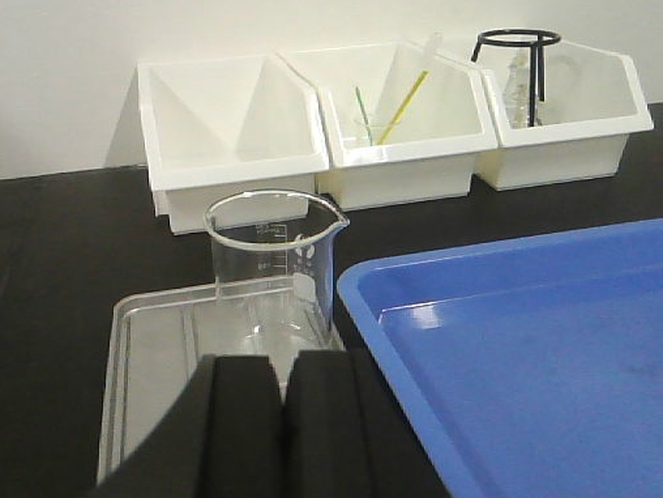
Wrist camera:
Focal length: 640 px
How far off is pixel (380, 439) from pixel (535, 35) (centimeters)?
I get 69.3 cm.

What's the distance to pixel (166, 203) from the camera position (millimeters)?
It's roughly 586 mm from the lens.

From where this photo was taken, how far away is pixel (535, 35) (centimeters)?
Approximately 70.2 cm.

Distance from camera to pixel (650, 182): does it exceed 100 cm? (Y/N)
N

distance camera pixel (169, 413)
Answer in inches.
The camera is 3.7 in from pixel (169, 413).

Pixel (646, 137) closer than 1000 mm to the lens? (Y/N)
Y

